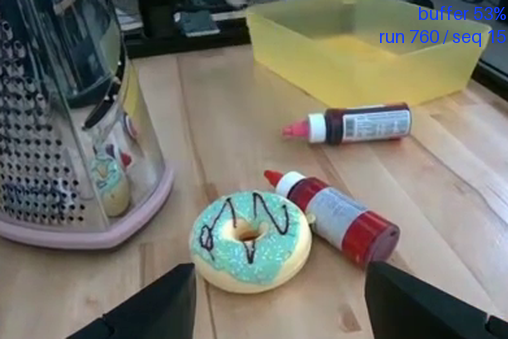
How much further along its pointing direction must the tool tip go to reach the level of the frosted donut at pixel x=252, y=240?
Close to 15.6 cm.
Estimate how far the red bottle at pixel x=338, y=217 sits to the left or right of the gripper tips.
For the red bottle at pixel x=338, y=217: 4.9 cm right.
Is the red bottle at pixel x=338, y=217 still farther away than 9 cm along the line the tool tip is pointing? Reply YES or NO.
YES.
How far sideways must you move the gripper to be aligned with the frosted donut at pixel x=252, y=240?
Around 1.0 cm left.
